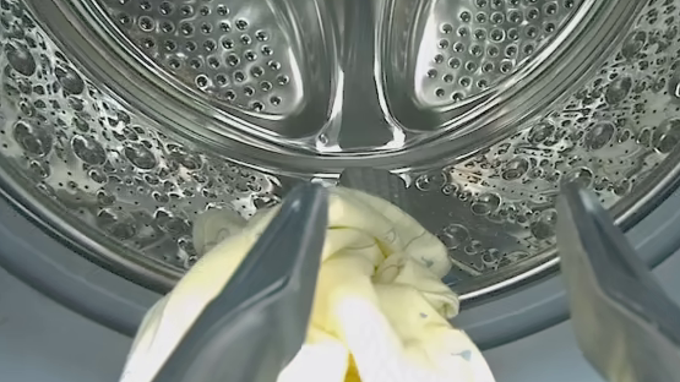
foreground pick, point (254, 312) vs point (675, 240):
point (254, 312)
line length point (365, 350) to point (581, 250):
0.103 m
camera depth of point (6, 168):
0.227 m
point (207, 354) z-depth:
0.080 m
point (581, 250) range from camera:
0.085 m
